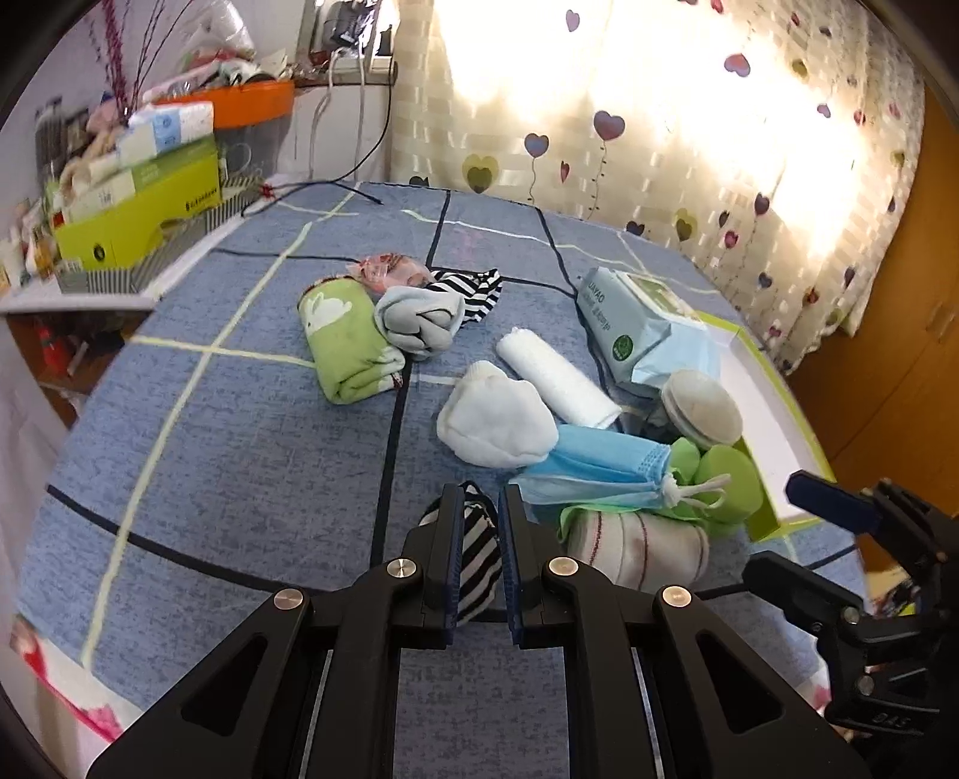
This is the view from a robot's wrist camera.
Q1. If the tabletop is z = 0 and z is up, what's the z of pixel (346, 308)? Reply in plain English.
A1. Its height is 3.0cm.

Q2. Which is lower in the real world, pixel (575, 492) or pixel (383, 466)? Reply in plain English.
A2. Pixel (383, 466) is lower.

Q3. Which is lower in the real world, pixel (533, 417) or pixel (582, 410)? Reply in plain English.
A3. Pixel (582, 410) is lower.

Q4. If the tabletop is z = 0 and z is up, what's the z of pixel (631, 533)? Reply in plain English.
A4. Its height is 4.2cm.

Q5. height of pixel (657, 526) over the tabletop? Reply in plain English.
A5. Its height is 4.5cm.

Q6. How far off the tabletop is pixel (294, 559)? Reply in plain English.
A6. Its height is 0.0cm.

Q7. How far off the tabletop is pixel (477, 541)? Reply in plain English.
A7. It's 2.9cm up.

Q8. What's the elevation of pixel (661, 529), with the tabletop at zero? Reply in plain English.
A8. It's 4.5cm up.

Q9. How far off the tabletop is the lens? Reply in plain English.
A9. It's 18.9cm up.

